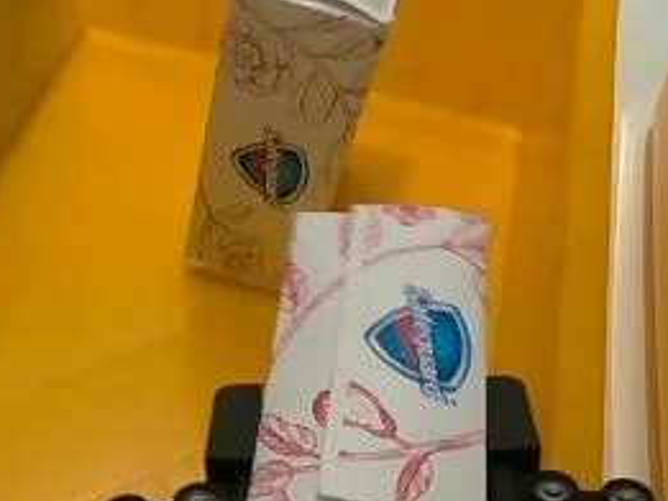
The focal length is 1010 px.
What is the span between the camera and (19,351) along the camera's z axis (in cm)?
26.0

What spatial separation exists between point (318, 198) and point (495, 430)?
110mm

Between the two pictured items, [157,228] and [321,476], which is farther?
[157,228]

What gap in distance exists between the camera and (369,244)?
0.543ft

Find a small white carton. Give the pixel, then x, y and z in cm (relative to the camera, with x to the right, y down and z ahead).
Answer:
(377,397), at (0.7, 2.2, 15.1)

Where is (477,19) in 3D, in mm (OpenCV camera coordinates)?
(44, -70, 310)

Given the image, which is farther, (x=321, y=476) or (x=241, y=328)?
(x=241, y=328)

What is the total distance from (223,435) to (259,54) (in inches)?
4.01

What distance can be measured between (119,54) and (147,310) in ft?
0.337

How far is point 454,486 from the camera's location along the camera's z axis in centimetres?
14.5

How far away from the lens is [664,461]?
25.9 cm

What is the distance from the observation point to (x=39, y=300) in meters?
0.270

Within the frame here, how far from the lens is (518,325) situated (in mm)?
264

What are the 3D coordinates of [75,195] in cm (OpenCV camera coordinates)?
(-7.5, -1.6, 29.5)

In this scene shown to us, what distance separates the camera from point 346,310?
0.158 metres

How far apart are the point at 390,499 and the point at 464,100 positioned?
210mm

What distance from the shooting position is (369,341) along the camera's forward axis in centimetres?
15.5
